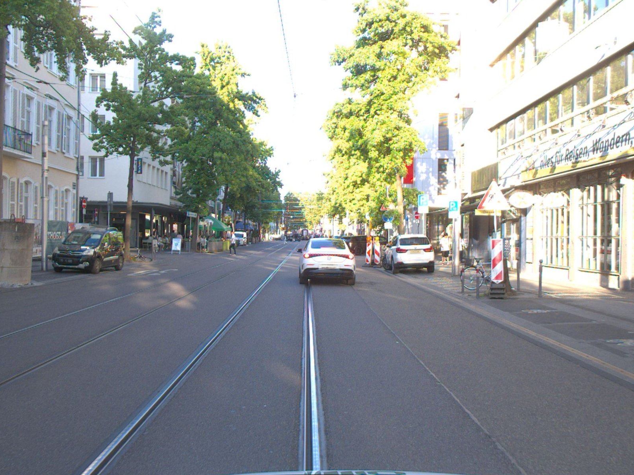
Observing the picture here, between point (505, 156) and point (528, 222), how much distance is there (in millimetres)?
3281

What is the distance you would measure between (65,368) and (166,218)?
189ft

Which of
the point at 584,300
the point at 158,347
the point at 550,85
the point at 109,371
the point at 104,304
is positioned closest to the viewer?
the point at 109,371

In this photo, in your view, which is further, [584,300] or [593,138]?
[593,138]

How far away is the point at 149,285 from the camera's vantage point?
19.4m

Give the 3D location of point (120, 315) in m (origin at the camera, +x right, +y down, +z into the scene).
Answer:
(-3.74, 1.42, 12.21)

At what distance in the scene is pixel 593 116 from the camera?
57.7 feet

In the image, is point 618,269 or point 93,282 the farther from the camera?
point 93,282

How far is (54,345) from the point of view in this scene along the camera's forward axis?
8826 mm

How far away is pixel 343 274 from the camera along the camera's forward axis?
782 inches

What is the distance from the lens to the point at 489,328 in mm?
11285

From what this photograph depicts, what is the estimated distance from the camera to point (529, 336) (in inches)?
412

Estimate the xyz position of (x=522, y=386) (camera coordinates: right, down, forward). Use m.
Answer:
(2.21, 1.53, 6.87)

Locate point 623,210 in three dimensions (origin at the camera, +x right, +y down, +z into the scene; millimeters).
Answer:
(9199, -767, 19106)

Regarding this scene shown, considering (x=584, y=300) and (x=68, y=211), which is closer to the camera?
(x=584, y=300)

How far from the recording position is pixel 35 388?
20.9ft

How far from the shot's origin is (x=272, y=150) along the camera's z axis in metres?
72.0

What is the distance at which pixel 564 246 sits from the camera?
76.9 ft

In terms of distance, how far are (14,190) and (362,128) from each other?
18.8 meters

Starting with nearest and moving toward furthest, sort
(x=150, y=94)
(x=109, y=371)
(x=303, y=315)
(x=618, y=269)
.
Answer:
(x=109, y=371) < (x=303, y=315) < (x=618, y=269) < (x=150, y=94)

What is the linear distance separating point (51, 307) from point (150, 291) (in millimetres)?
3951

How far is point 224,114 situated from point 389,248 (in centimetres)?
2602

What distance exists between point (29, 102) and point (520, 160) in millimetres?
24088
